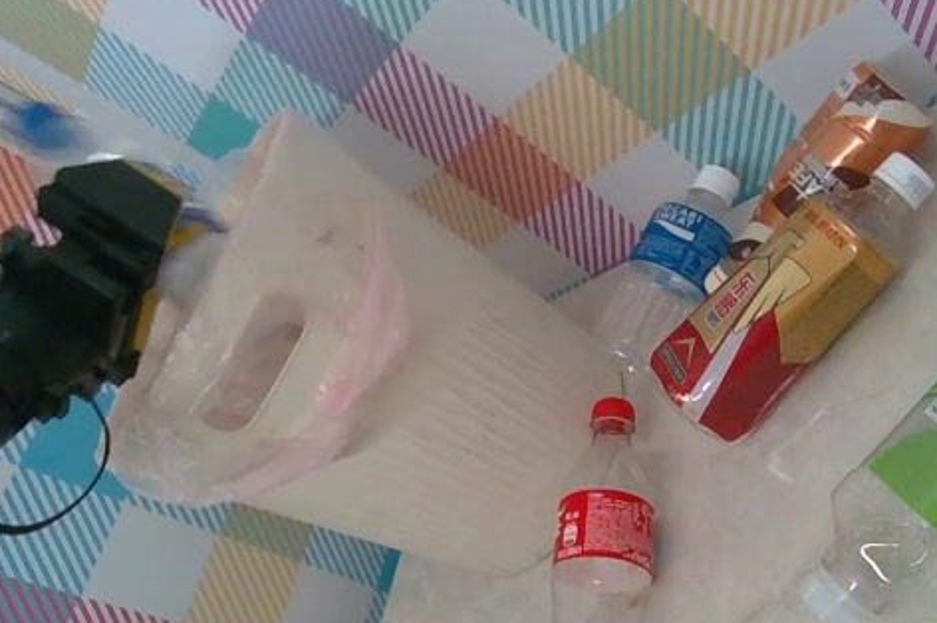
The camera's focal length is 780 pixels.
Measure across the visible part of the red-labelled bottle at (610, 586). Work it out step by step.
Real size ≈ 5.9 cm
Opposite edges: (553, 583), (648, 589)
Size in pixels = sqrt((648 - 553)^2 + (589 - 583)^2) = 95 px
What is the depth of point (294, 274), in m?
0.429
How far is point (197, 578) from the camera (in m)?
0.728
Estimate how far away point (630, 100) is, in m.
0.554
